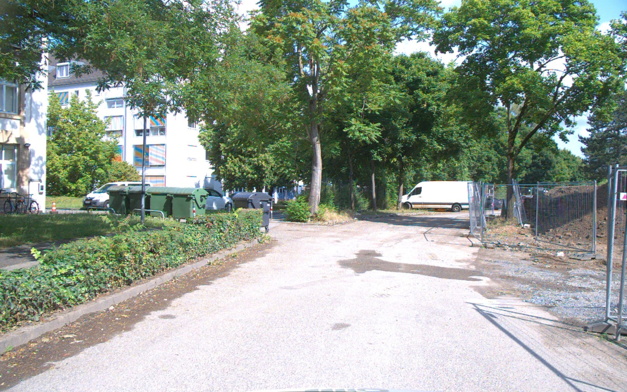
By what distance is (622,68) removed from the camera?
23300 millimetres

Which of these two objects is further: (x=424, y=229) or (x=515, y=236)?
(x=424, y=229)

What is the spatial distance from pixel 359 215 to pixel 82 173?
23.2m

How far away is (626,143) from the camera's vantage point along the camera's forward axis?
7441 centimetres

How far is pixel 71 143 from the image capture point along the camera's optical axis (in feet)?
137

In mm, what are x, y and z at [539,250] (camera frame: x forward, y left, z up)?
(15551, -6526, -1624)

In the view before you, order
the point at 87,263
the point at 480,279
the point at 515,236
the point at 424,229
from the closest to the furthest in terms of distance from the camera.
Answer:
the point at 87,263
the point at 480,279
the point at 515,236
the point at 424,229

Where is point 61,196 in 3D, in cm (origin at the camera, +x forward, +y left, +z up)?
(4261, 2074, -27)

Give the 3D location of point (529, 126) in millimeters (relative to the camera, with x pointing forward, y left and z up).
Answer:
(28218, -11304, 3367)

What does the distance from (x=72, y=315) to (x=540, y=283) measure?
30.0 feet

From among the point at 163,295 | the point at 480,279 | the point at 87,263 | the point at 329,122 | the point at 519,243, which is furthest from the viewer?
the point at 329,122

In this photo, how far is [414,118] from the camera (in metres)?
34.6

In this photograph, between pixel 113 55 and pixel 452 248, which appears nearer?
pixel 113 55

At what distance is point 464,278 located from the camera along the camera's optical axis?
10.9 metres

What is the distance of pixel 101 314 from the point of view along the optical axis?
6.39 meters

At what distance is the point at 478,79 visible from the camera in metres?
27.9

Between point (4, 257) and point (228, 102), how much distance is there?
532 cm

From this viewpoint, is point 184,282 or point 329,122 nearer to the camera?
point 184,282

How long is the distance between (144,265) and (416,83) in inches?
1155

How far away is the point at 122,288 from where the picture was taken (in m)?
7.29

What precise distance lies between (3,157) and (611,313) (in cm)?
2730

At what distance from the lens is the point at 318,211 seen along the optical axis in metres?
26.1

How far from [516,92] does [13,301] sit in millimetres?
20424
